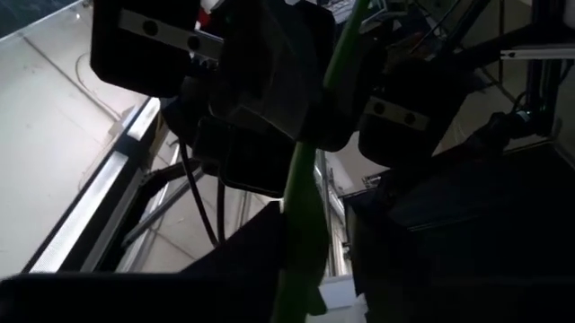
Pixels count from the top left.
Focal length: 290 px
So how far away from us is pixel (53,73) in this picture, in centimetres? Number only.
210.4
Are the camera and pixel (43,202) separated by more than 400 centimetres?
No
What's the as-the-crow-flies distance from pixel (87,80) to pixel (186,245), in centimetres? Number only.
158.3
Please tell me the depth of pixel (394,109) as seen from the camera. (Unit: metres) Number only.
0.155
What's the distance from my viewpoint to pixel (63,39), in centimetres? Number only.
225.4
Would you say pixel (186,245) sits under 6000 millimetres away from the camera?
Yes
